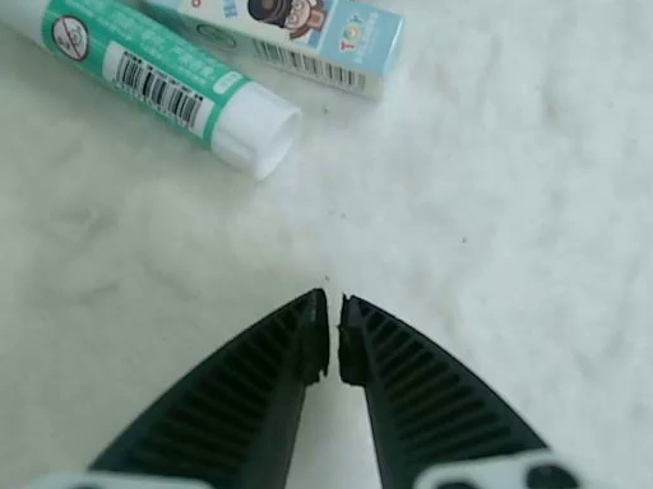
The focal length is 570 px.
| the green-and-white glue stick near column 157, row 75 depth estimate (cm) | 14.8 |
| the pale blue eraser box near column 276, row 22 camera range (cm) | 15.3 |
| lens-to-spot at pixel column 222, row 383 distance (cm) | 10.5 |
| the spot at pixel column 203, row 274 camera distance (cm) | 16.6 |
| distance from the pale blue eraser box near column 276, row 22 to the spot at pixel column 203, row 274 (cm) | 7.2 |
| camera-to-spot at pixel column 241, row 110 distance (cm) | 14.6 |
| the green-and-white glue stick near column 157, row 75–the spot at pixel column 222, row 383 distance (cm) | 8.4 |
